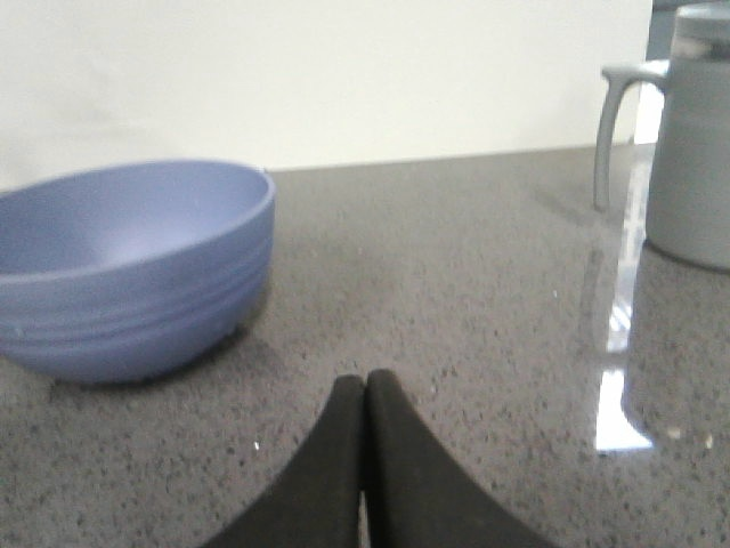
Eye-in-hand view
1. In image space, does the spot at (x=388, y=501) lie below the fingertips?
yes
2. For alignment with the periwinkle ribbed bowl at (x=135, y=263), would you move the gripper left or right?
left
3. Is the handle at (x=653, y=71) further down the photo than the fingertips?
no
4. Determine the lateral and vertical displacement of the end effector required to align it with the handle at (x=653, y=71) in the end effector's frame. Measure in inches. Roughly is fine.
right by 6 in, up by 2 in
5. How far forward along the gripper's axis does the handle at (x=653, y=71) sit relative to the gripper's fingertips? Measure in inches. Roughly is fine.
9 in
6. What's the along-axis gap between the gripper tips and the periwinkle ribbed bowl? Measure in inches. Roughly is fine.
3 in
